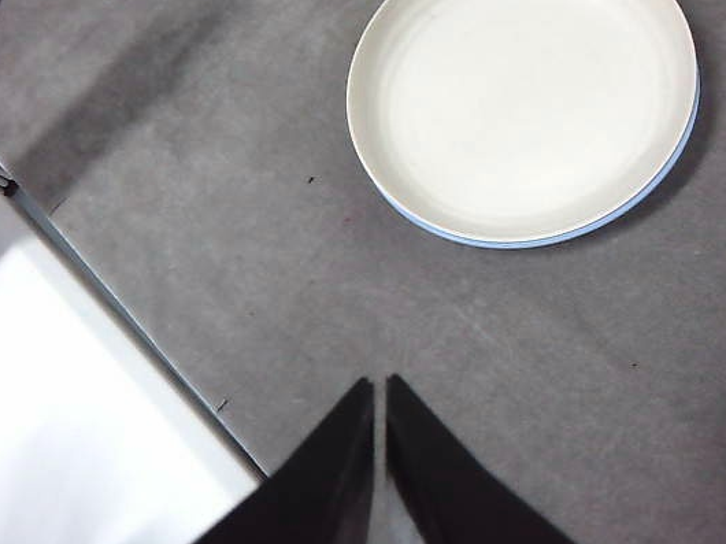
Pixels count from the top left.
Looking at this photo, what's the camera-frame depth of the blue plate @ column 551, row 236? 33.5 cm
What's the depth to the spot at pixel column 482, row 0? 40.8 cm
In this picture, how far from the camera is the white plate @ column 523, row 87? 38.4 cm
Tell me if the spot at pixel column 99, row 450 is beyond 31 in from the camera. No
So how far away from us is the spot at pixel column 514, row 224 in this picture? 35.2 cm
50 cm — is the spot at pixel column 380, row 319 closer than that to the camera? Yes
